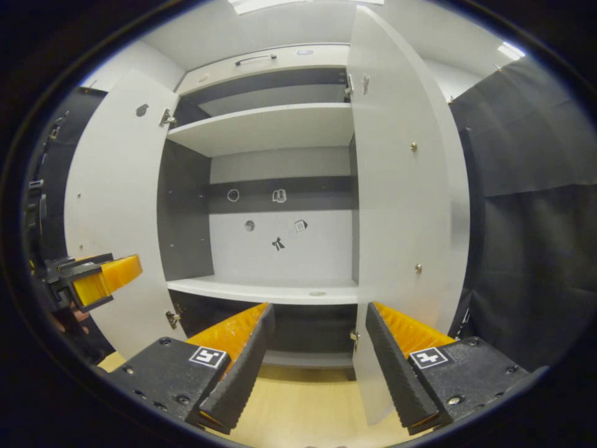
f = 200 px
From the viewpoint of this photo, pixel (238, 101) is 43.2cm away.
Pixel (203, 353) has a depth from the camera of 6.5cm.
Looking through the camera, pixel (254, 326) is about 11.0cm away.
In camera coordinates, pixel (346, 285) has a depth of 42.9cm.
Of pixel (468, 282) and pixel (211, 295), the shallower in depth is pixel (211, 295).
